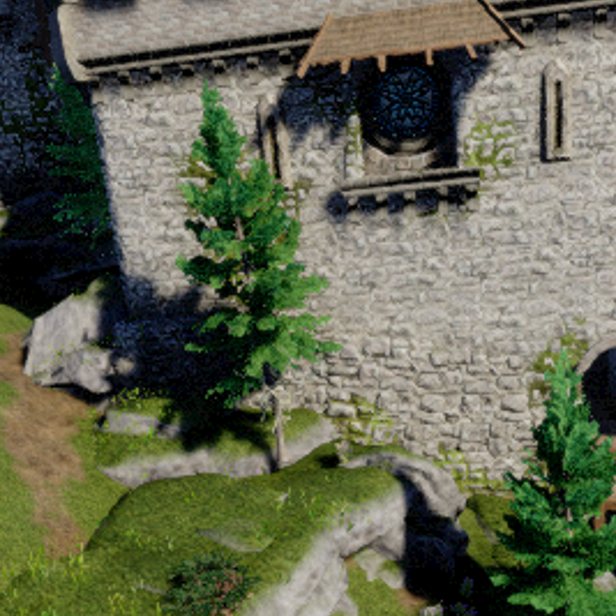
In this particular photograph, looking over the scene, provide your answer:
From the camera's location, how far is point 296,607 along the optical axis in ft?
53.0

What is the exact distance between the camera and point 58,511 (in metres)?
19.3

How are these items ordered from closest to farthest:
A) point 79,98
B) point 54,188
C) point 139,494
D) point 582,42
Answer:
point 139,494, point 582,42, point 79,98, point 54,188

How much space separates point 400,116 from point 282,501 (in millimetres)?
12520

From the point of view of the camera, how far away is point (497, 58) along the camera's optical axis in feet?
74.1

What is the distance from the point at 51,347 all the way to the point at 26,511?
7.76 metres

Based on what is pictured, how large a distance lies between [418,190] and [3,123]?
2416cm

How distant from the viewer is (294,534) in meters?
17.6

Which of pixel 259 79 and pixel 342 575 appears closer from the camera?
pixel 342 575

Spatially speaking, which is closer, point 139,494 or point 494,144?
point 139,494

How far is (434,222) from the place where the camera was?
77.4 feet

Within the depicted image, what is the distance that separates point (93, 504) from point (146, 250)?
865 cm

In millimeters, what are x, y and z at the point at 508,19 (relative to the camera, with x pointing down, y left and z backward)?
(-8068, -5671, -22140)

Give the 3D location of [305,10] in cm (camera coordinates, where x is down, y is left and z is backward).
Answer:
(-849, 11, -2247)

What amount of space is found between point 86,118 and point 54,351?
35.1 feet

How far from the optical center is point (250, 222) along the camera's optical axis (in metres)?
20.6

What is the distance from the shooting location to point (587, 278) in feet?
76.9

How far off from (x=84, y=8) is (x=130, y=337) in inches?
395

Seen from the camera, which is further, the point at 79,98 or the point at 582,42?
the point at 79,98

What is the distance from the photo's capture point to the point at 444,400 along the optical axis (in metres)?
24.2

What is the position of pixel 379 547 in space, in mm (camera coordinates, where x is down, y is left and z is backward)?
(6507, -1907, -19343)

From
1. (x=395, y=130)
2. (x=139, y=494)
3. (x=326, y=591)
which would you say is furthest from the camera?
(x=395, y=130)

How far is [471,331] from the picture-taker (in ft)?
79.1
